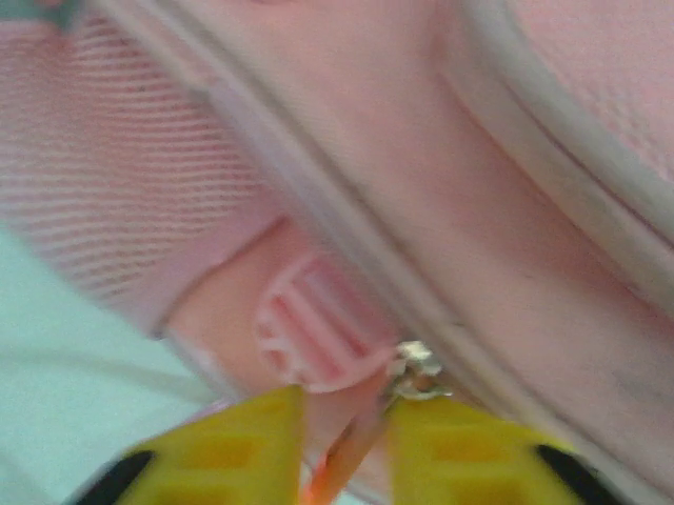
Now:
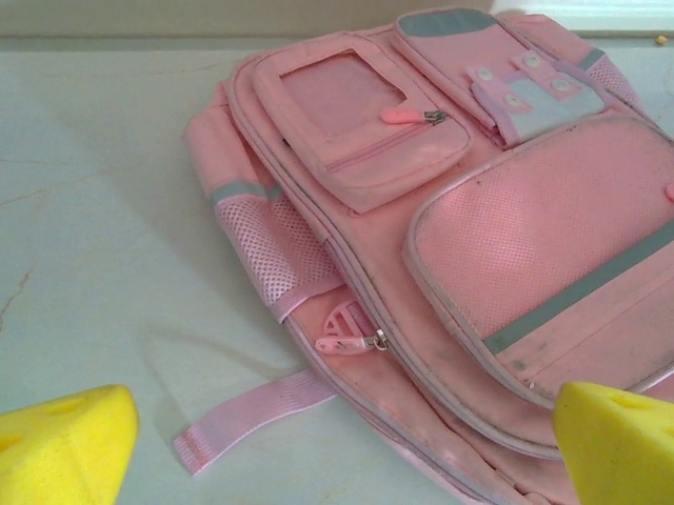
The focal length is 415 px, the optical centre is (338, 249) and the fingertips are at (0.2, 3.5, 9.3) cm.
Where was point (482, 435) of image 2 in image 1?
out of view
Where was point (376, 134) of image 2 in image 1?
out of view
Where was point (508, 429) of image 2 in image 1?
out of view
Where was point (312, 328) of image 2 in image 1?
[228, 348]
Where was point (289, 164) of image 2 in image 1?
out of view
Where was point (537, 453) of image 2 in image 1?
out of view
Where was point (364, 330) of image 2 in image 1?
[360, 339]
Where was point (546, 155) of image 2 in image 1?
out of view
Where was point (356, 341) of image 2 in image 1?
[337, 372]
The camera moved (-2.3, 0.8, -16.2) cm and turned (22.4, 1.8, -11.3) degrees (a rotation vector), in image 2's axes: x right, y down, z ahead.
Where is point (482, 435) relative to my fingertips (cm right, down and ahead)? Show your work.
Same point in image 1: out of view, so can't triangulate
Depth ≈ 21.8 cm
Right of the camera = (x − centre x) × depth ÷ focal length = (482 − 338) × 21.8 ÷ 415 = 7.6 cm
Down from the camera = (y − centre y) × depth ÷ focal length = (435 − 249) × 21.8 ÷ 415 = 9.8 cm
Offset = (right, down, depth) − fingertips = (7.6, 9.8, 21.8) − (0.2, 3.5, 9.3) = (7.4, 6.3, 12.5) cm
If I closed now, would that point be between the fingertips? no
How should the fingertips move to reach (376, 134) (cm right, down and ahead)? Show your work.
Same point in image 1: out of view, so can't triangulate
Depth ≈ 28.0 cm
Right of the camera = (x − centre x) × depth ÷ focal length = (376 − 338) × 28.0 ÷ 415 = 2.6 cm
Down from the camera = (y − centre y) × depth ÷ focal length = (134 − 249) × 28.0 ÷ 415 = -7.8 cm
Offset = (right, down, depth) − fingertips = (2.6, -7.8, 28.0) − (0.2, 3.5, 9.3) = (2.4, -11.3, 18.7) cm
If I closed now, would that point be between the fingertips? no
